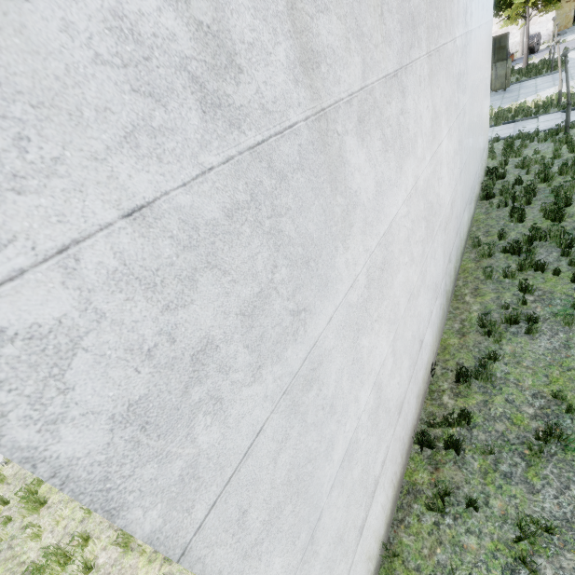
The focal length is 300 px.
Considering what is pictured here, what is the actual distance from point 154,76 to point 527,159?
15517mm

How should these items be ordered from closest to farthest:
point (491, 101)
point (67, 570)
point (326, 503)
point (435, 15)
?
point (326, 503)
point (435, 15)
point (67, 570)
point (491, 101)

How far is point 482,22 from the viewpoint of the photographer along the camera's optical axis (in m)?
8.46

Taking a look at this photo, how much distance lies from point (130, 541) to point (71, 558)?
1197mm

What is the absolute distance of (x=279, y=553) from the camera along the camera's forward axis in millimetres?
2020

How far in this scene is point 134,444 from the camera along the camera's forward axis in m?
1.16

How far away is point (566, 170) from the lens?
10.5 metres

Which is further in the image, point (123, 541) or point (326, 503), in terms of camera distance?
point (123, 541)

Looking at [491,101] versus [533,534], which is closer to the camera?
[533,534]

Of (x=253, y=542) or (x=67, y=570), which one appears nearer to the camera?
(x=253, y=542)

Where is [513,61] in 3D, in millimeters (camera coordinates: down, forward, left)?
(-27232, 35580, -27106)

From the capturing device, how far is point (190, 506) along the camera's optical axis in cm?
139

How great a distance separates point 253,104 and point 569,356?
703cm

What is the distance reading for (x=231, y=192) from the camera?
1451 mm

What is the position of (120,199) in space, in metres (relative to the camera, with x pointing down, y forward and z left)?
(-0.31, 1.05, 0.58)

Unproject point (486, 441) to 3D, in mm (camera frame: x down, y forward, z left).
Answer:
(2486, 4804, -3226)

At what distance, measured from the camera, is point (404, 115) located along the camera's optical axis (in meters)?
3.49

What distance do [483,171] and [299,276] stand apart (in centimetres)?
1350

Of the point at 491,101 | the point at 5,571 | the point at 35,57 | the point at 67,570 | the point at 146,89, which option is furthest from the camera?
the point at 491,101

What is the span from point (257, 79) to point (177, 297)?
119 cm

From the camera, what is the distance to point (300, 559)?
89.1 inches

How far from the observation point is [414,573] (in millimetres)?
3873

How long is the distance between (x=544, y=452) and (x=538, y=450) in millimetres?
215
